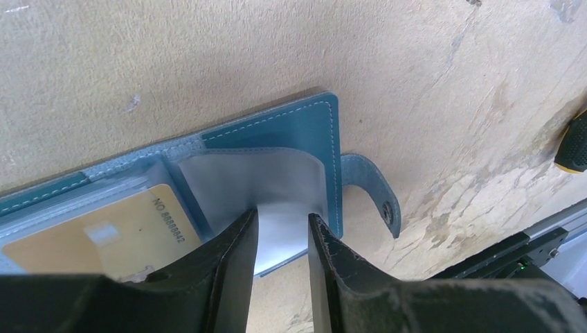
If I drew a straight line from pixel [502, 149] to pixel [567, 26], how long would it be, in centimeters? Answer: Roughly 9 centimeters in a straight line.
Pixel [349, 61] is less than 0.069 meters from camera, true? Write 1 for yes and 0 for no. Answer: 0
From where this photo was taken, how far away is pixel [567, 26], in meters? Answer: Approximately 0.18 meters.
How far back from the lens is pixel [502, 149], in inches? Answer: It's roughly 9 inches from the lens.
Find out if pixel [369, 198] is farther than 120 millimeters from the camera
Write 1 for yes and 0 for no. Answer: 1
